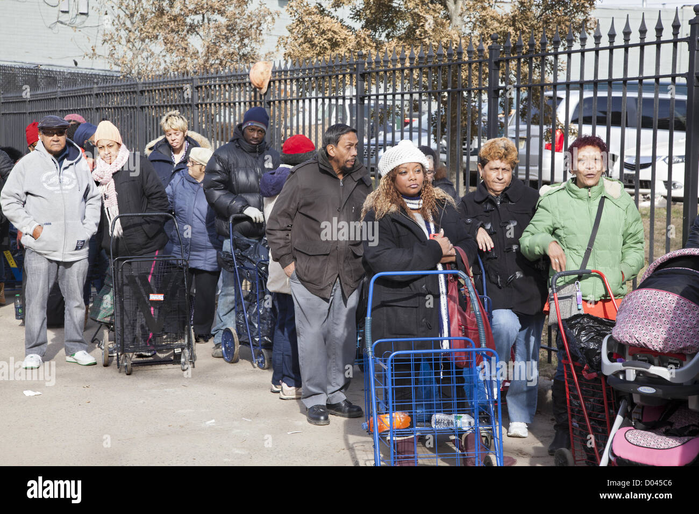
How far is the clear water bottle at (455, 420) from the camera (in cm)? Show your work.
Endpoints: (430, 421), (474, 422)
Real span ≈ 24.3 cm
Span in the image = √((474 − 430)² + (422 − 421)²) = 44 px
Focal length ≈ 750 px
Depth = focal length × real span / span in the image = 750 × 24.3 / 44 = 414.2 cm
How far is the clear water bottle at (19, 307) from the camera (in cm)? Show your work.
Endpoints: (17, 294), (20, 319)
Real span ≈ 30.4 cm
Span in the image = √((20 − 17)² + (319 − 294)²) = 25 px
Depth = focal length × real span / span in the image = 750 × 30.4 / 25 = 912.0 cm
